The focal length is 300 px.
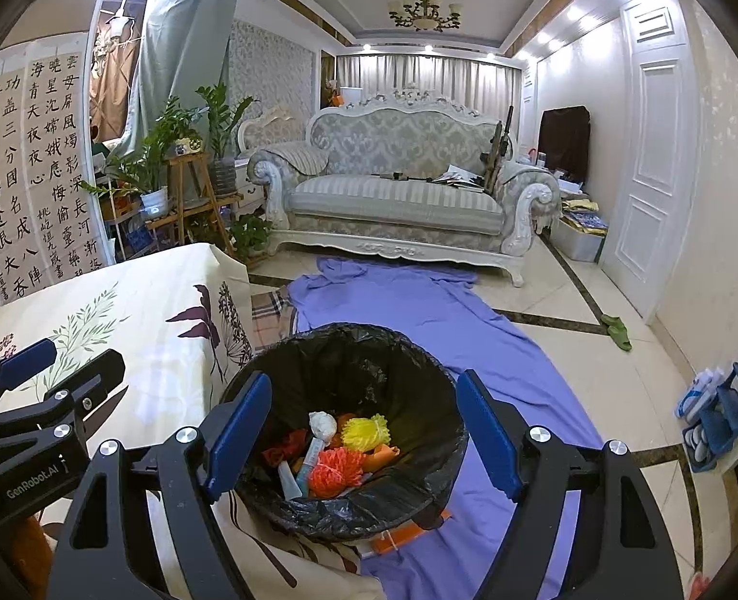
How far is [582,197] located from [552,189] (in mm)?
1264

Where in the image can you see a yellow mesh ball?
[365,432]

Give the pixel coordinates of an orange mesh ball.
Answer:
(338,472)

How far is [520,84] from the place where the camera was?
3.99 meters

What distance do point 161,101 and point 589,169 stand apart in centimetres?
357.5

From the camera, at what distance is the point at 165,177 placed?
1.21 meters

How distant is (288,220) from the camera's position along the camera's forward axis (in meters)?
1.78

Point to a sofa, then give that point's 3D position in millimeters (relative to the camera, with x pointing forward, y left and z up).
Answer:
(398, 200), at (1553, -161, 541)

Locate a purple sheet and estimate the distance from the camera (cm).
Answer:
(412,311), 139.3 cm

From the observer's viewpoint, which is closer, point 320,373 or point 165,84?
point 320,373

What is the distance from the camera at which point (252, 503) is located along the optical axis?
0.647ft

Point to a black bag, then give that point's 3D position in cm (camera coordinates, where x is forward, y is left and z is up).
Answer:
(364, 364), at (40.4, 0.6, -8.9)

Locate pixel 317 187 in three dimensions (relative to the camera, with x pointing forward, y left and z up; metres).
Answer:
(1.654, 0.303, 0.668)

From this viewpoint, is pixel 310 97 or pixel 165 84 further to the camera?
pixel 310 97

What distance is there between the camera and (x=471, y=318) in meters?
1.36

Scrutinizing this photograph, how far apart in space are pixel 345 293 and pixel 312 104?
414.5 cm

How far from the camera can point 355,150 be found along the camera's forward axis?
2043 millimetres

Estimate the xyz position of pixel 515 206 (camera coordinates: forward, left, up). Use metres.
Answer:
(1.449, -0.812, 0.518)

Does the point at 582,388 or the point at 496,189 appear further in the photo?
the point at 496,189

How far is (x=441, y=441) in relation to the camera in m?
0.29

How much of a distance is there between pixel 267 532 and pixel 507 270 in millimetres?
1734

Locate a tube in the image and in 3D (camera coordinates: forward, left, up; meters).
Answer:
(309, 463), at (0.345, 0.078, -0.215)

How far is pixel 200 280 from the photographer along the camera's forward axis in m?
0.37
